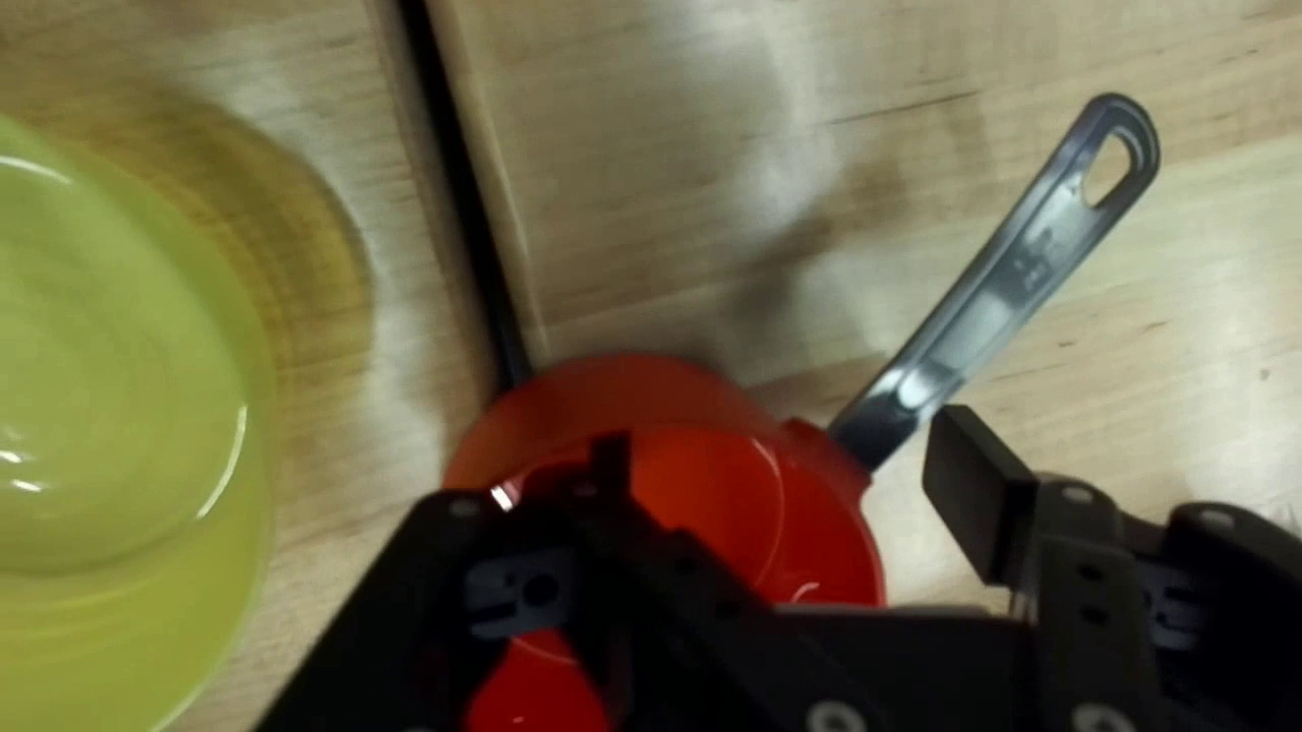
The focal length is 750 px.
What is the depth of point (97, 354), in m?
0.145
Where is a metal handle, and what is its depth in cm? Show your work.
Position in the image: (1051, 232)
Edges: (862, 462), (1144, 112)
Apparent span = sqrt((1144 - 862)^2 + (462 - 112)^2) = 449 px
Real span ≈ 8.3 cm
Distance = focal length * real span / apparent span = 750 * 8.3 / 449 = 13.9 cm
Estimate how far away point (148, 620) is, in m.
0.141
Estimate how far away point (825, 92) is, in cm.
15.6
